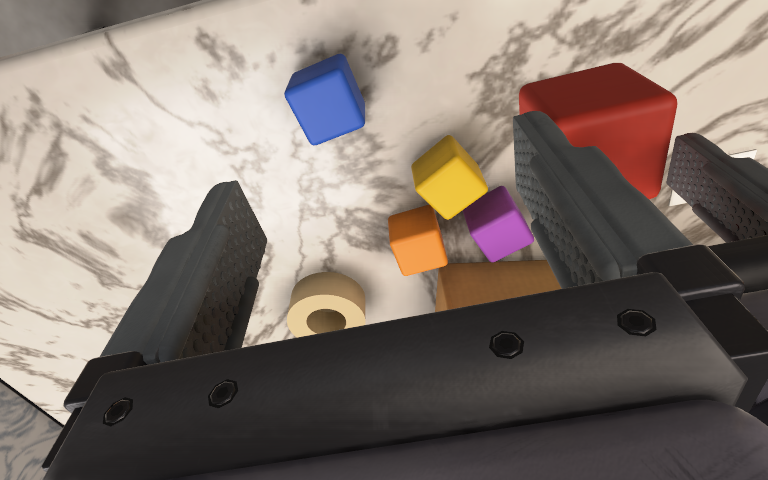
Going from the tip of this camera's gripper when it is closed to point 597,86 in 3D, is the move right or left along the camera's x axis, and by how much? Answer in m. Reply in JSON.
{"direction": "right", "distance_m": 0.112}

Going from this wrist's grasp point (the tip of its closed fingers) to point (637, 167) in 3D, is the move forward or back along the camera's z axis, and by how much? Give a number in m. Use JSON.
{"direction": "forward", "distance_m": 0.064}

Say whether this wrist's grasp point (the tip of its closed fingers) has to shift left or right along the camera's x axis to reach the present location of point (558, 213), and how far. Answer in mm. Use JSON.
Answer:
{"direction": "right", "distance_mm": 43}

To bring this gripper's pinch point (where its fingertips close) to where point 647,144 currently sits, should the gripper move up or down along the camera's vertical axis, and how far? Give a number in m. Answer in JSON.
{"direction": "up", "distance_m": 0.026}

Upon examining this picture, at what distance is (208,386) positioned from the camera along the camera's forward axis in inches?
2.64

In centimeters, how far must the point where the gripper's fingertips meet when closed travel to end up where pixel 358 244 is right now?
42.4

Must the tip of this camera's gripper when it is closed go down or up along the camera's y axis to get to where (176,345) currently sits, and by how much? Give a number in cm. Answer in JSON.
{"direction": "down", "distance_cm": 4.3}

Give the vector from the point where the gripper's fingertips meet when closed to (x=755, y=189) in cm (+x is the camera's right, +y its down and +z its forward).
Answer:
(14.8, 0.0, 1.5)

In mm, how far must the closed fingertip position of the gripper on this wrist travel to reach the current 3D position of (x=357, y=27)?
319

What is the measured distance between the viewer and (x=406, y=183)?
0.52m

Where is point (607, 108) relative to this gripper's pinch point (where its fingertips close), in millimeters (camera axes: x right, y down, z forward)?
(107, -42, 49)

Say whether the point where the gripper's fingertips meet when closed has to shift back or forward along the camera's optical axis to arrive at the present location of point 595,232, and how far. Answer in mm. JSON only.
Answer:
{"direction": "back", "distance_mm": 63}

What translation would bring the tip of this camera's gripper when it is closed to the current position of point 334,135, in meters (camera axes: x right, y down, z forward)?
(-0.046, -0.081, 0.262)

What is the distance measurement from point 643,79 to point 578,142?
0.05m

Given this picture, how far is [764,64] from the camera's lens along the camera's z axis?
1.466 feet

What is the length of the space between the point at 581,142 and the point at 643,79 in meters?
0.05

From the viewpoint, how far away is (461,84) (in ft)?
1.47

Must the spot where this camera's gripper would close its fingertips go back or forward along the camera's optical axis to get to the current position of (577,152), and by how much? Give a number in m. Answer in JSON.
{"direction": "back", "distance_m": 0.041}

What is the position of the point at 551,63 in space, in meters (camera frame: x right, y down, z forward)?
(0.172, -0.181, 0.438)

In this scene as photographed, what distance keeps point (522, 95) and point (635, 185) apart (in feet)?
0.25
